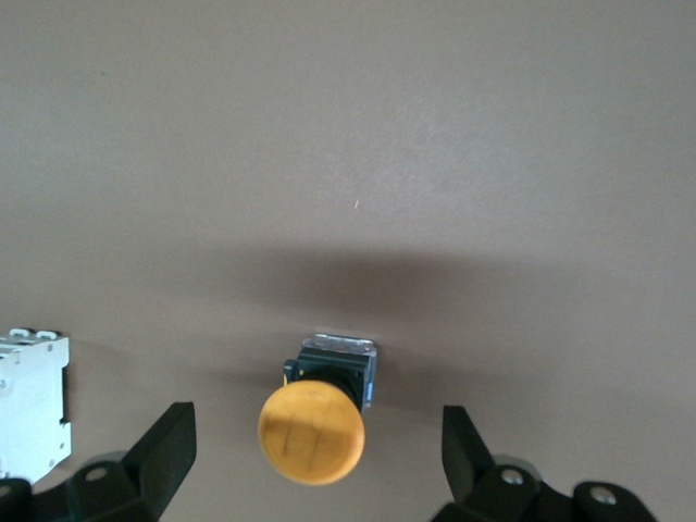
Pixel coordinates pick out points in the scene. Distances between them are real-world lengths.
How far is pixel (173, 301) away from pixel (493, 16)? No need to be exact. 0.22 metres
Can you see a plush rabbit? nope
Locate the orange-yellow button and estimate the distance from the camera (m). (310, 432), 0.14 metres
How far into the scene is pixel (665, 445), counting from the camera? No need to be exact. 0.21 metres
